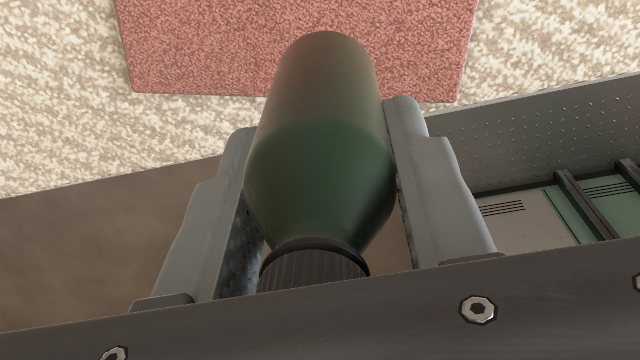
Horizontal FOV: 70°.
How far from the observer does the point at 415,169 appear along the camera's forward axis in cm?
10.7

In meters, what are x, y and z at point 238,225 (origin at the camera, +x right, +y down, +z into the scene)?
(-0.020, 0.011, 0.111)

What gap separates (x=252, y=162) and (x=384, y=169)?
0.103 feet

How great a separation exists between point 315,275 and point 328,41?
107 mm

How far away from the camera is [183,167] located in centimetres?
131.9

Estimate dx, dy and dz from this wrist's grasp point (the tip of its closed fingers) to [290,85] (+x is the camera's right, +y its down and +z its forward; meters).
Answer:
(-0.010, -0.013, -0.020)

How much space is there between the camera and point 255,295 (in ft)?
0.23

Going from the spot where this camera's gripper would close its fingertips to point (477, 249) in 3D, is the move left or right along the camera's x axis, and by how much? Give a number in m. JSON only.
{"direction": "right", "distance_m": 0.026}

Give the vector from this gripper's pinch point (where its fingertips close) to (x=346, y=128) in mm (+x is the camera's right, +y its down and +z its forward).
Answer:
(4, 2, -45)

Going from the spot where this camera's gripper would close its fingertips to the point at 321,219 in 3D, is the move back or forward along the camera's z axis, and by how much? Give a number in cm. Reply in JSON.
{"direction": "back", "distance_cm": 5.9}

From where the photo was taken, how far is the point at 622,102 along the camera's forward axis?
1020mm

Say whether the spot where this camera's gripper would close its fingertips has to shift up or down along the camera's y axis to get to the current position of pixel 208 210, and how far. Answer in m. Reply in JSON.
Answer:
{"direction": "down", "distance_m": 0.021}

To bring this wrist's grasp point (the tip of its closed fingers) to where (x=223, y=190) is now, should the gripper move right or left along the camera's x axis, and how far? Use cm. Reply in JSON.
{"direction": "left", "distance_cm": 2.7}

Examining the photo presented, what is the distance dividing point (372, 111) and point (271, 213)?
0.142ft

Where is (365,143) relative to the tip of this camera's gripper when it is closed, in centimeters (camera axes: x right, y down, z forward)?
(0.9, 0.5, -4.5)

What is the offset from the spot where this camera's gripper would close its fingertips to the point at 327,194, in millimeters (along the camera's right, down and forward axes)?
(0, 17, -55)

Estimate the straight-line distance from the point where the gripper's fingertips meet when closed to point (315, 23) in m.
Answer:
0.25

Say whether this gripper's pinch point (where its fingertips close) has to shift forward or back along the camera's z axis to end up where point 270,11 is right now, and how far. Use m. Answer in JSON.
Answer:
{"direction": "forward", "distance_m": 0.214}

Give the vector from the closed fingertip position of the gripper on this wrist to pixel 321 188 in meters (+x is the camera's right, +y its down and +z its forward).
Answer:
(-0.002, 0.015, -0.055)

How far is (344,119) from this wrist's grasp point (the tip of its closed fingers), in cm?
4.3
